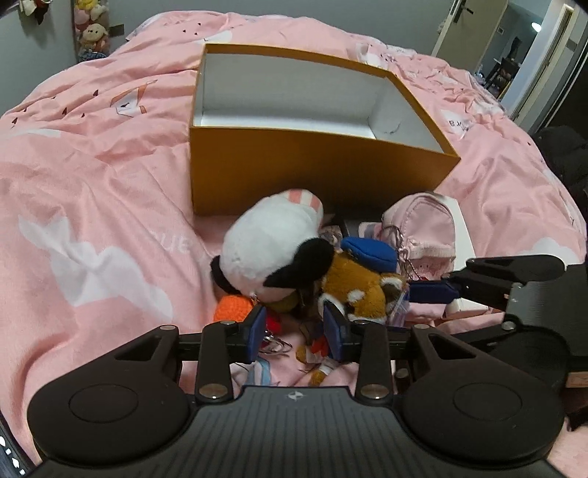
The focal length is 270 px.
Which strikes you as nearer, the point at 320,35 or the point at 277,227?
the point at 277,227

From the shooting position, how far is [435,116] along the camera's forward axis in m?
0.544

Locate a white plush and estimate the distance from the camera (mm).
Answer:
(272, 246), 195 mm

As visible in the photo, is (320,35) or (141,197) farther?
(320,35)

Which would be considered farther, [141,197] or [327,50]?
[327,50]

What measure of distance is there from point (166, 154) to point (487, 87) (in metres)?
5.013

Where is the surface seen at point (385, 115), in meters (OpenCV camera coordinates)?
(0.151, -0.217, 0.402)

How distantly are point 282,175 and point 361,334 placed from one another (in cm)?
19.2

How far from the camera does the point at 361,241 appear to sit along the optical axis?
195mm

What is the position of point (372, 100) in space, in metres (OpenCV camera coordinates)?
(0.137, -0.256, 0.424)

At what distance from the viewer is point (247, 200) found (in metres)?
0.282

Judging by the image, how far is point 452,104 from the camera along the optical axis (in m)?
0.656

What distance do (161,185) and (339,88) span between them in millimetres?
318

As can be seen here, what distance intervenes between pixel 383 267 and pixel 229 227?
6.55 inches

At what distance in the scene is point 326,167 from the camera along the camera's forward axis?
0.263 meters

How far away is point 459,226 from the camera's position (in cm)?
29.8

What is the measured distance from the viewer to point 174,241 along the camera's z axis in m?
0.229

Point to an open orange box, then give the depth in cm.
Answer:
(316,166), 25.8 cm

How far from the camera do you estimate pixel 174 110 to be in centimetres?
35.0
